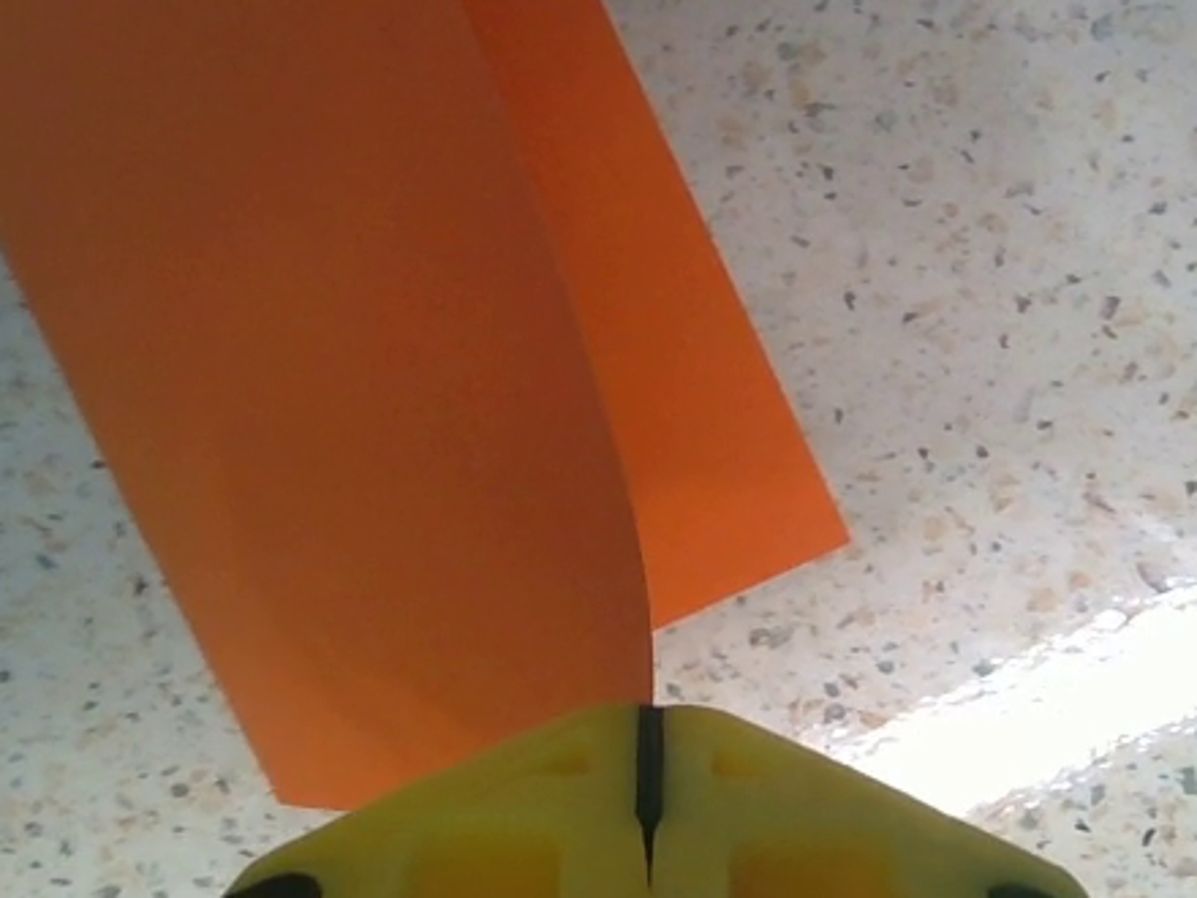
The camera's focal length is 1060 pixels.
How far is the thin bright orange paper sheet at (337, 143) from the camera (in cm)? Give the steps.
Real size ≈ 9.7 cm
Edges: (30, 300), (602, 10)
Size in pixels = √((602 - 30)² + (300 - 10)²) = 641 px
Distance = focal length · real size / size in pixels = 1060 · 9.7 / 641 = 16.0 cm
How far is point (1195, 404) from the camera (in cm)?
15.3
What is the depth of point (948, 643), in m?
0.156
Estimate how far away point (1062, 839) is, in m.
0.155
